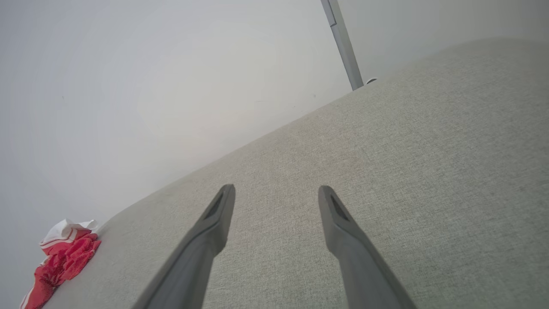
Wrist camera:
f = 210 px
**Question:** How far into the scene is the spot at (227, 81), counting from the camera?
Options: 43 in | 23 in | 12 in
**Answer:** 23 in

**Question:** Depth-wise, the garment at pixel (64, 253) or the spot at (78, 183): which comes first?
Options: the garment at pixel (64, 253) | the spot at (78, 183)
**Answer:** the garment at pixel (64, 253)

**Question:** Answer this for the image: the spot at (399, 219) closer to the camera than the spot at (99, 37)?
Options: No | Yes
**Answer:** Yes

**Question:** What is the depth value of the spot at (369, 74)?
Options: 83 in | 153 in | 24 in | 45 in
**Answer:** 24 in

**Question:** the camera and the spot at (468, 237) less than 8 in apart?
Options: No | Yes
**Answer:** Yes

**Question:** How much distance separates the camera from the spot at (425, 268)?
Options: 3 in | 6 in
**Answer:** 6 in

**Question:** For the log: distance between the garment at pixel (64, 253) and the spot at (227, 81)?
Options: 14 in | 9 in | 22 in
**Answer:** 22 in

